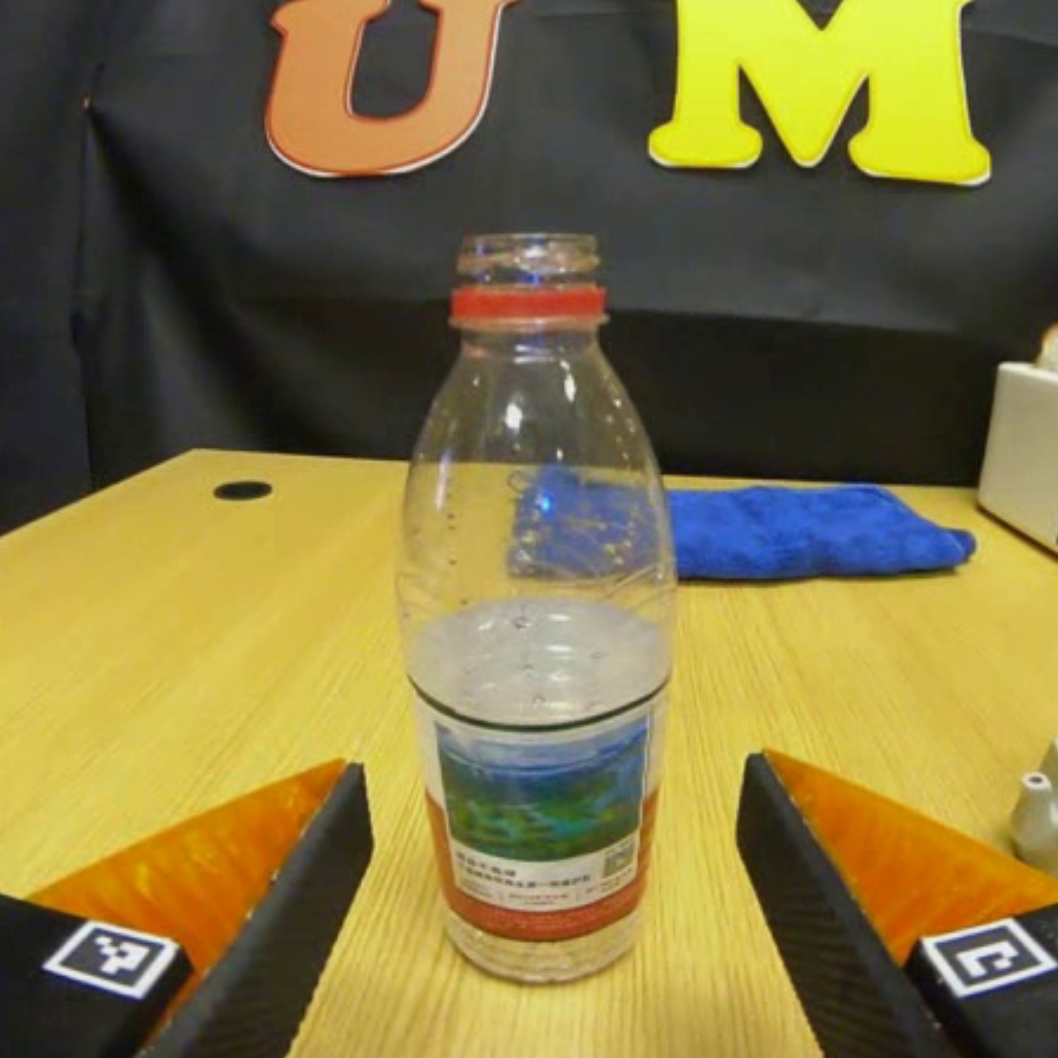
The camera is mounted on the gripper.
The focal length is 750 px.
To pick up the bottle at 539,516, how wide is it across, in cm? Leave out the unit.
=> 5.3
